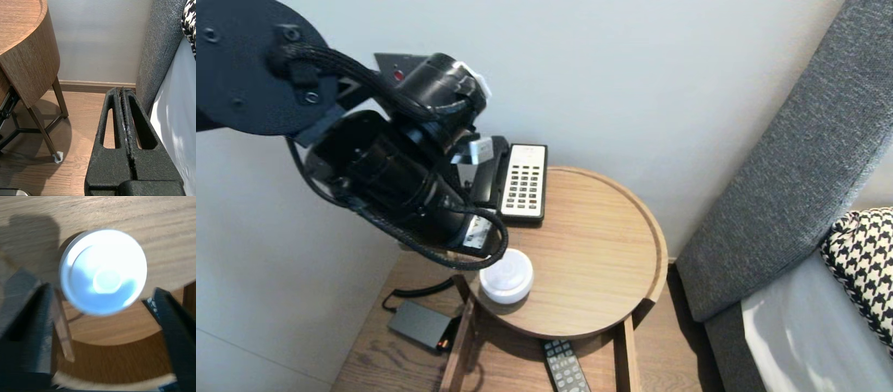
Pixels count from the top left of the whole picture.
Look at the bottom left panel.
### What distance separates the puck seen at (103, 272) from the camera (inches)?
5.7 inches.

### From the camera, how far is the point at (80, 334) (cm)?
36.5 centimetres.

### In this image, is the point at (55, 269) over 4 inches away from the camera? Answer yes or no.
Yes.

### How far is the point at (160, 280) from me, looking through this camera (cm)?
22.9 centimetres.

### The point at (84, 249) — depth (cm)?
13.9 centimetres.

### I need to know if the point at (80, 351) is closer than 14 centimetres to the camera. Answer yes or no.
No.

